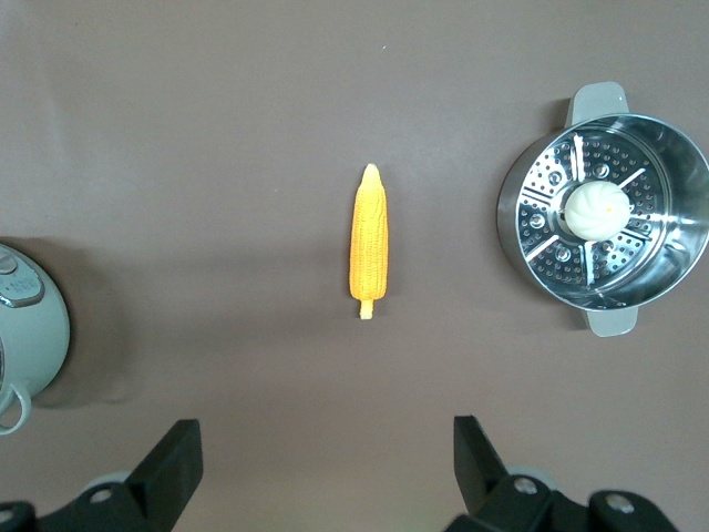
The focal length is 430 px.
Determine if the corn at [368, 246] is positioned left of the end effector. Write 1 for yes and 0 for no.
0

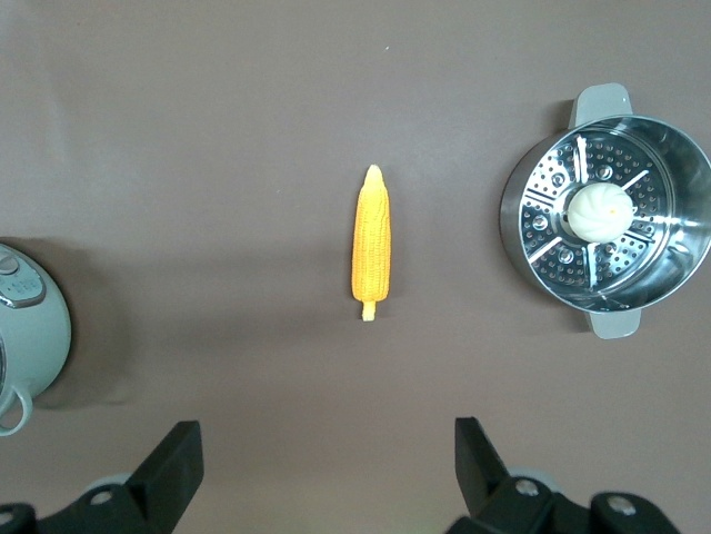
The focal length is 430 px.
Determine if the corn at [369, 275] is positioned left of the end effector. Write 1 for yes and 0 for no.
0

